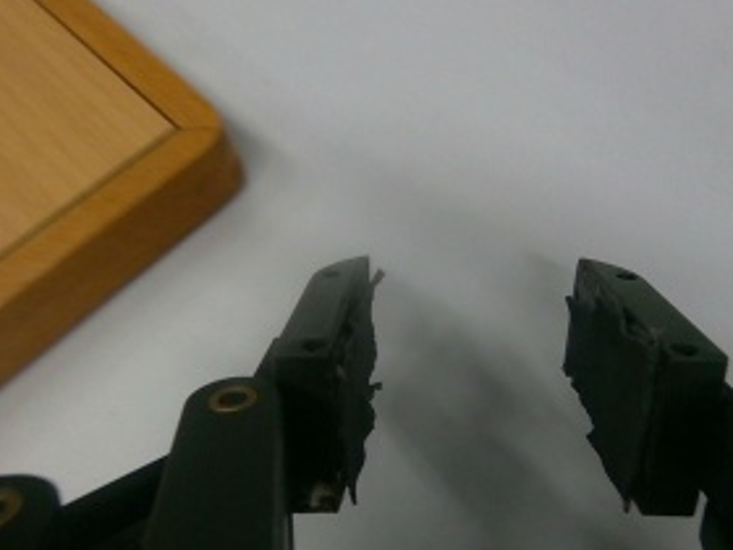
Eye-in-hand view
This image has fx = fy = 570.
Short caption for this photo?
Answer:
Open robot gripper near a wooden object's corner
How far away does pixel (616, 415) sit from the point where this was shot? Give it in mm.
Answer:
77
Range to pixel (564, 352)? Give it in mm.
Answer:
119
How far away does the tray at (19, 163) sit from the point where this was shot? Give it in mm.
Answer:
126
If I'm looking through this camera, how far away is pixel (58, 318)? Give it in mm.
Answer:
124
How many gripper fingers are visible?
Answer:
Two fingers
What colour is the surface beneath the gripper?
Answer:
The surface is a light greyish white.
